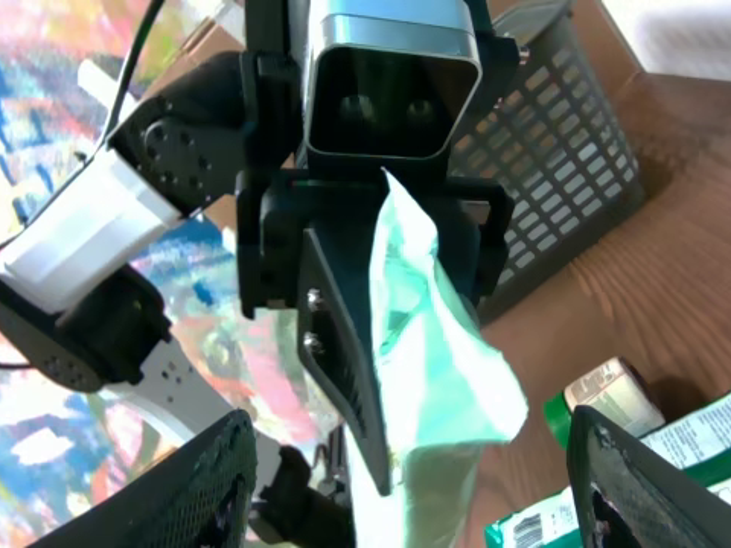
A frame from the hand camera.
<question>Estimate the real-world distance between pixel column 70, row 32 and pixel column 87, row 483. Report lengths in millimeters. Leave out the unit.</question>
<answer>1097</answer>
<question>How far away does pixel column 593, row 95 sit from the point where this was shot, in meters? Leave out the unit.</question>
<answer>0.556</answer>
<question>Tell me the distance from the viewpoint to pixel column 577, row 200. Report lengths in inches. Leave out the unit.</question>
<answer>24.0</answer>
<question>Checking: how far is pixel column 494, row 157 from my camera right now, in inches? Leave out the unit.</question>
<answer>22.8</answer>
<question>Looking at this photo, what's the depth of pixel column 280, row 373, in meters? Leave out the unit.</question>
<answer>1.202</answer>
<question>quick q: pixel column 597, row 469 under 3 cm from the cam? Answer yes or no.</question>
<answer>No.</answer>
